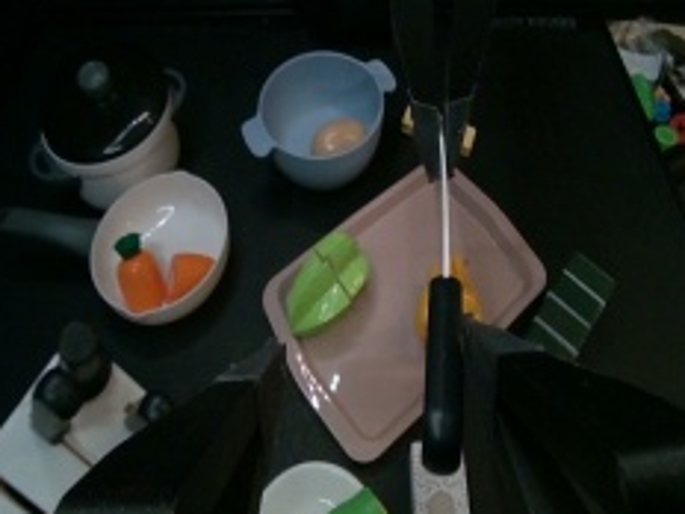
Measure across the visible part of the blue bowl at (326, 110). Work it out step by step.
Actual span ≈ 12.1 cm
Opposite edges: (292, 177), (347, 57)
Span in pixels = √((347 − 292)² + (177 − 57)²) = 132 px
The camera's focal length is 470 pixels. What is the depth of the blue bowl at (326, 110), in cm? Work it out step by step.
Distance = focal length × actual span ÷ span in pixels = 470 × 12.1 ÷ 132 = 43.1 cm
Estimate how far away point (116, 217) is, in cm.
39.7
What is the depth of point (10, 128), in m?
0.481
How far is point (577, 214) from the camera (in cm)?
42.9
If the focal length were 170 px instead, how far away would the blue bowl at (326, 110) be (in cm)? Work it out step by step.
Distance = focal length × actual span ÷ span in pixels = 170 × 12.1 ÷ 132 = 15.6 cm
